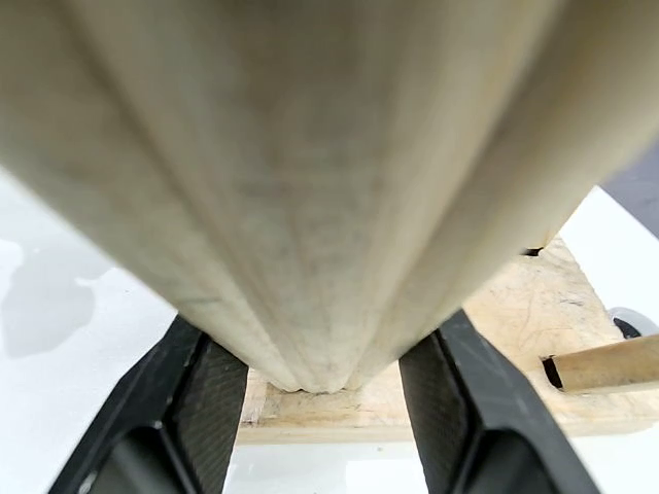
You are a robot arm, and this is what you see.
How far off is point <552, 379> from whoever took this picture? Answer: I'd say 5.0 inches.
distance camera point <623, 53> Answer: Point <623, 53> sits about 1.3 inches away.
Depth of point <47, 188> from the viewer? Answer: I'd estimate 1.6 inches.
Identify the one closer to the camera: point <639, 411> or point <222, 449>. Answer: Point <222, 449>, by the look of it.
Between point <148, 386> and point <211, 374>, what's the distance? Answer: Around 0.4 inches.
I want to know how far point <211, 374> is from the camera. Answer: About 2.6 inches.
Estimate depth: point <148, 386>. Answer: It's about 2.3 inches away.
